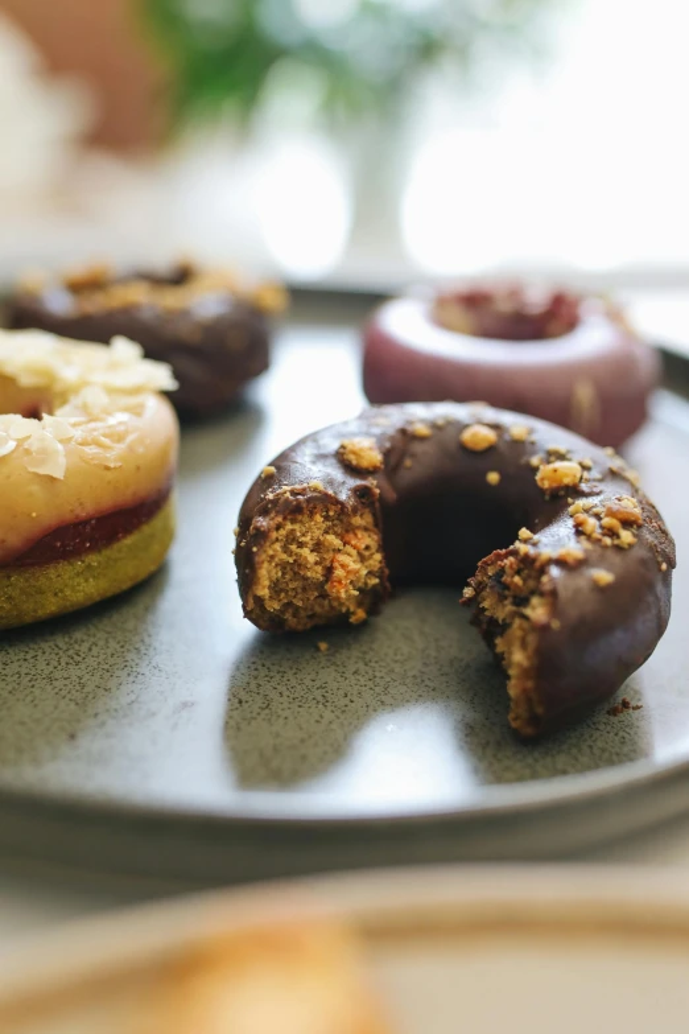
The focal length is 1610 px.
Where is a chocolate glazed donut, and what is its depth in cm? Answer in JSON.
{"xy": [462, 526], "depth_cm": 32.9}
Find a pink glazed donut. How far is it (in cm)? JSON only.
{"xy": [514, 357], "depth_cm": 39.1}
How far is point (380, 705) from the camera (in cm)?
29.6
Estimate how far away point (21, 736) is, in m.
0.282
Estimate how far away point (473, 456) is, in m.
0.327
